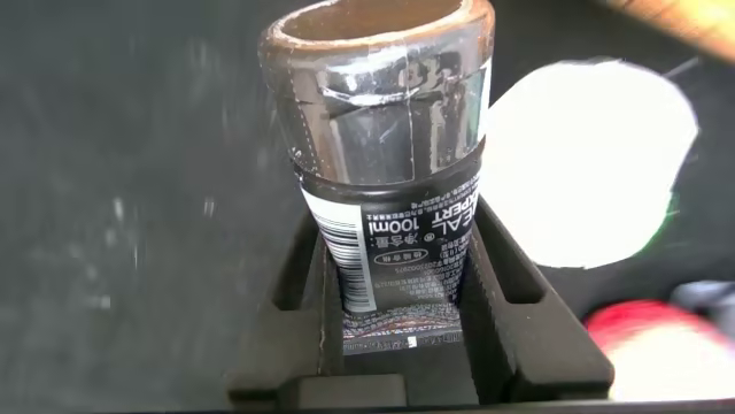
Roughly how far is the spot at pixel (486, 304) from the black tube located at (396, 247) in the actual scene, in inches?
0.9 in.
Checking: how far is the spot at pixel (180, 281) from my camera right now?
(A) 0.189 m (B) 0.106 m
(A)
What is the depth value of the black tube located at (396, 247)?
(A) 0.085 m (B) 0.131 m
(A)
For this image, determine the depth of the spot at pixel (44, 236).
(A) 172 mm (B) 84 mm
(A)
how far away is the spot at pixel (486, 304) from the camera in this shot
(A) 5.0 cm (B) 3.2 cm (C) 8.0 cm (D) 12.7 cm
(C)
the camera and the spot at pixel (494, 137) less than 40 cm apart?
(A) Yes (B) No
(A)
